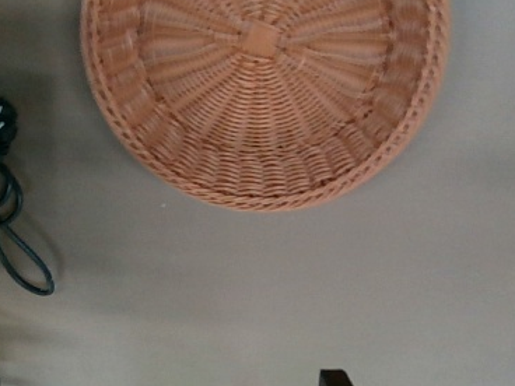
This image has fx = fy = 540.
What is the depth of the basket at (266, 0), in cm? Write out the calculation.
Actual size ≈ 29.1 cm
Edges: (81, 32), (447, 32)
Apparent size = 447 - 81 = 366 px
Depth = focal length · actual size / apparent size = 540 · 29.1 / 366 = 42.9 cm
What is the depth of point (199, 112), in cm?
50.9
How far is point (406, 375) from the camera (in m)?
0.643
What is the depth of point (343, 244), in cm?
57.2
